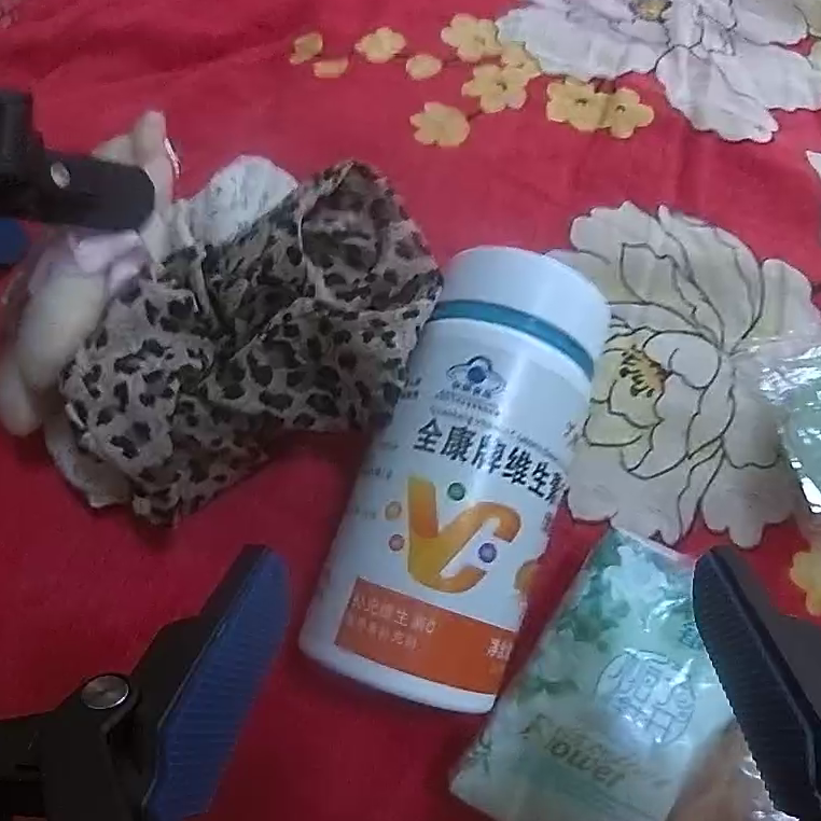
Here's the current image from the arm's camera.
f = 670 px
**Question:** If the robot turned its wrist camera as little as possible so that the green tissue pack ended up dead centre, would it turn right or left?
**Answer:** right

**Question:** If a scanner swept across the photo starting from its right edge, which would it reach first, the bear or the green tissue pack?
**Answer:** the green tissue pack

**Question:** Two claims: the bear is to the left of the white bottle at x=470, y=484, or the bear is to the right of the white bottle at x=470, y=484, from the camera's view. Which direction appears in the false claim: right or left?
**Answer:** right

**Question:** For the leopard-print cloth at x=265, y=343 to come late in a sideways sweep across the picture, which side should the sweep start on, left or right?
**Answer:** right

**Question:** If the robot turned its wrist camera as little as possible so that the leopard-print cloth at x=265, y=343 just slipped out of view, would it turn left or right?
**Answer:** right

